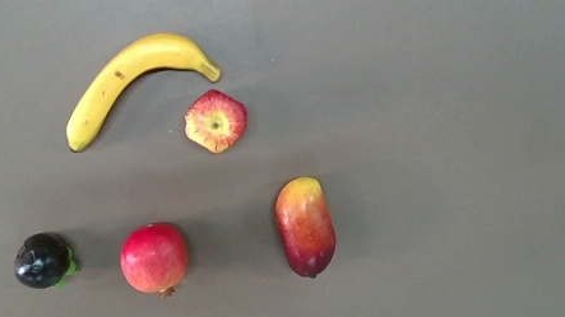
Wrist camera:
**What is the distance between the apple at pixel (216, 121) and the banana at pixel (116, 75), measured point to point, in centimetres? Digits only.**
11.9

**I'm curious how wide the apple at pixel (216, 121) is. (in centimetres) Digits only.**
6.3

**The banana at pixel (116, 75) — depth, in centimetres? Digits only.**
53.5

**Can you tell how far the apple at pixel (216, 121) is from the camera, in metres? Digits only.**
0.526

